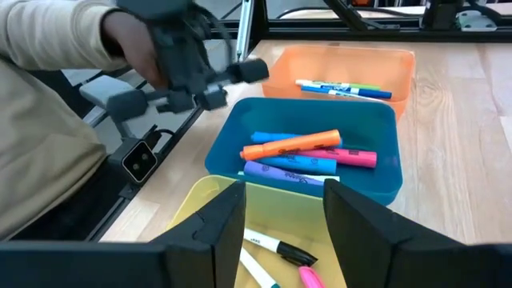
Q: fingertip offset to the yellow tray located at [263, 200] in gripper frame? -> left by 0.5 cm, down by 8.0 cm and forward by 11.5 cm
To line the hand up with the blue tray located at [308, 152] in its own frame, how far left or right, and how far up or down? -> right by 5.0 cm and down by 6.2 cm
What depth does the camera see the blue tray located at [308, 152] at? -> 31.1 cm
